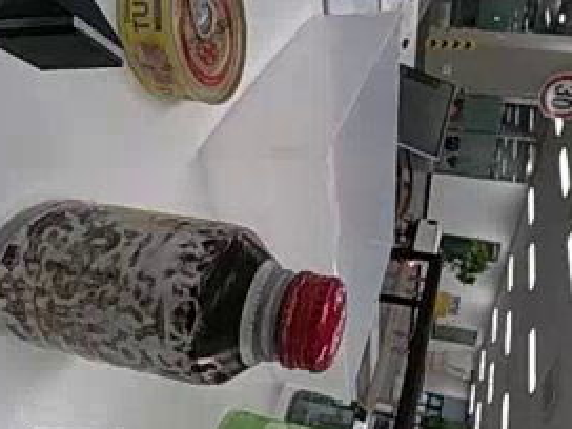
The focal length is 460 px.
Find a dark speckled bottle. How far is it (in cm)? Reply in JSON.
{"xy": [148, 291], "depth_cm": 15.9}
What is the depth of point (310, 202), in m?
0.32
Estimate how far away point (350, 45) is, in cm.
39.9
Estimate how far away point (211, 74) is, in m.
0.26
